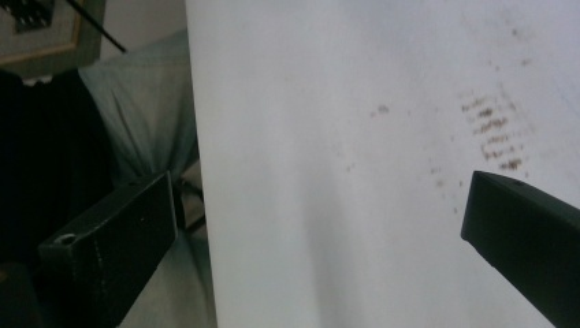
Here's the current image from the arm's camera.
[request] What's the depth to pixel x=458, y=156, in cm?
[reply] 23.0 centimeters
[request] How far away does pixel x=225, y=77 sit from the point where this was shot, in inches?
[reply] 11.2 inches
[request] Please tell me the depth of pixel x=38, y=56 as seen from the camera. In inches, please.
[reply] 48.2 inches
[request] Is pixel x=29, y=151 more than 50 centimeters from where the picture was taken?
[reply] No
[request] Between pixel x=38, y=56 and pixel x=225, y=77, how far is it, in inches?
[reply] 55.2 inches
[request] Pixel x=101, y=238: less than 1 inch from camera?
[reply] No
